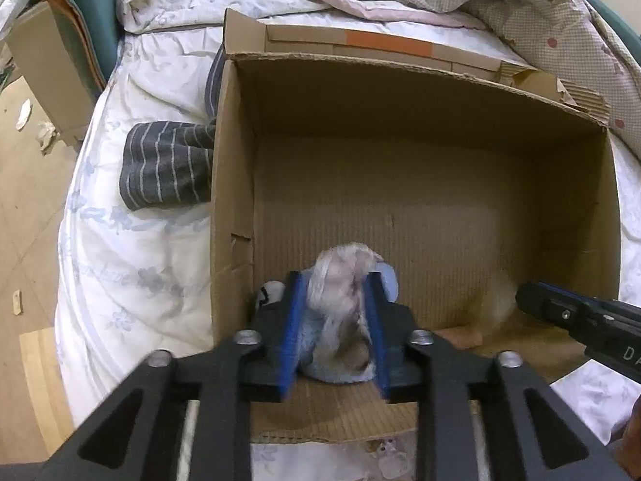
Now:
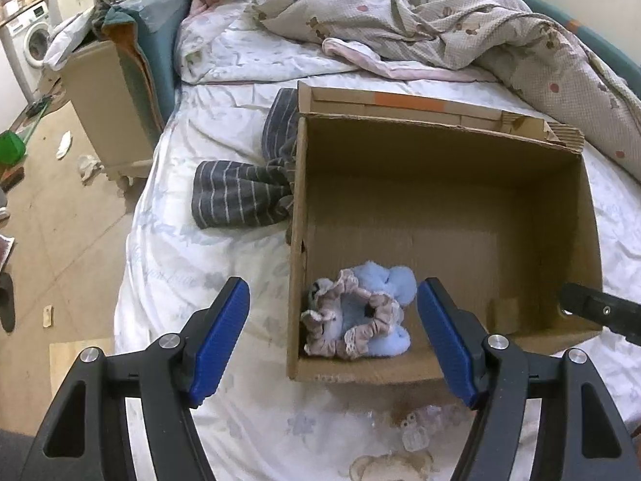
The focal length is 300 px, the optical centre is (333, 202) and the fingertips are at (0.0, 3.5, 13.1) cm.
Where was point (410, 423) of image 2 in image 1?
[389, 448]
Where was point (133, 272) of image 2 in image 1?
[64, 268]
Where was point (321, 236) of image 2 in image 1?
[272, 217]
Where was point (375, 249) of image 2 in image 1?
[343, 233]
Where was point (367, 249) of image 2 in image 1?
[332, 232]
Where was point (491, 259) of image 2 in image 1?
[488, 243]
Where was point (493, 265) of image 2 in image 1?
[490, 250]
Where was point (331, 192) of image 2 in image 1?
[285, 158]
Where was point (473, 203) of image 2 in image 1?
[470, 172]
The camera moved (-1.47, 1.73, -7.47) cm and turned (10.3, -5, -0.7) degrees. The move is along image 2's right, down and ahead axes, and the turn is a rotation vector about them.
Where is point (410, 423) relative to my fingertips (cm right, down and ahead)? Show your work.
Match in image 1: (389, 448)
Lens distortion: too large to triangulate
Depth by eye: about 19.9 cm
Right of the camera: about 6.6 cm
Down from the camera: about 19.0 cm
From the fingertips = (right, down, depth) - fingertips = (6.6, 19.0, 19.9) - (0.0, 3.5, 13.1) = (6.6, 15.5, 6.8) cm
Is that point where the fingertips would close? no
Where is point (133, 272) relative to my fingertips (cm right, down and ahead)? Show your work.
Match in image 1: (64, 268)
Lens distortion: too large to triangulate
Depth by eye: about 27.4 cm
Right of the camera: about -22.3 cm
Down from the camera: about 7.8 cm
From the fingertips = (right, down, depth) - fingertips = (-22.3, 7.8, 27.4) - (0.0, 3.5, 13.1) = (-22.3, 4.3, 14.3) cm
Is that point where the fingertips would close? no
